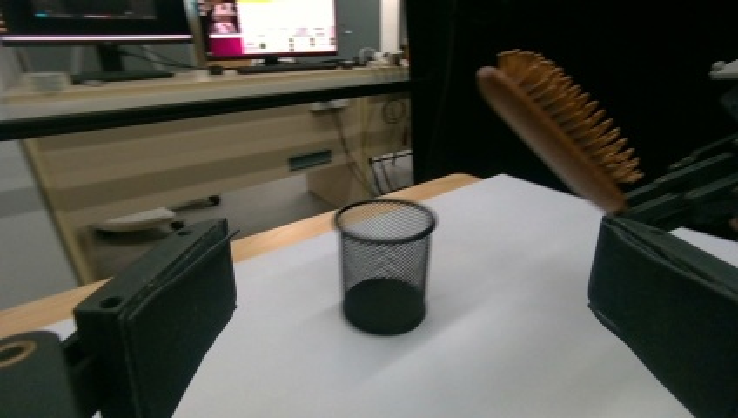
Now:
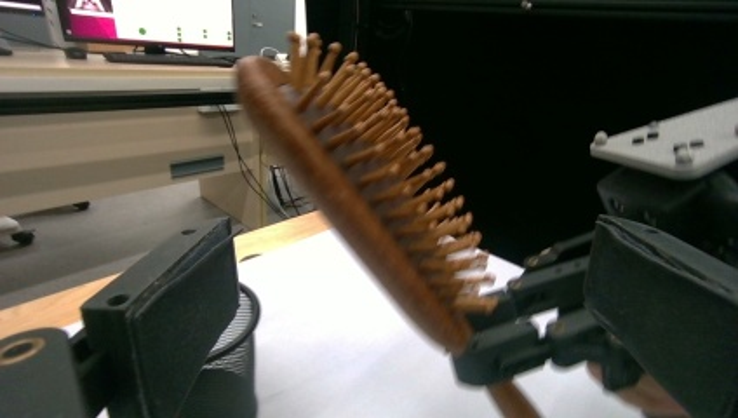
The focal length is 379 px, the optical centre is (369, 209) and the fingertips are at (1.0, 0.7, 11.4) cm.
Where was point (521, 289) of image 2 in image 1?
[665, 182]
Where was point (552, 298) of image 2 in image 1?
[692, 183]
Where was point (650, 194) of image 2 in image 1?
out of view
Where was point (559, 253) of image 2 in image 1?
[697, 155]
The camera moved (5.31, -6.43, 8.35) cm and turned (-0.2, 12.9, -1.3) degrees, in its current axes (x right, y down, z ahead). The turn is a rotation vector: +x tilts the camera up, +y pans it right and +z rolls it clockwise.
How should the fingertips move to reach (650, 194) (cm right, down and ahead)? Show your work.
In image 1: out of view, so can't triangulate
Depth by eye ≈ 16.4 cm
Right of the camera = (x - centre x) * depth / focal length = (650 - 369) * 16.4 / 379 = 12.2 cm
Down from the camera = (y - centre y) * depth / focal length = (194 - 209) * 16.4 / 379 = -0.6 cm
From the fingertips = (right, down, depth) - fingertips = (12.2, -0.6, 16.4) - (1.0, 0.7, 11.4) = (11.2, -1.3, 5.0) cm
Between the fingers? no
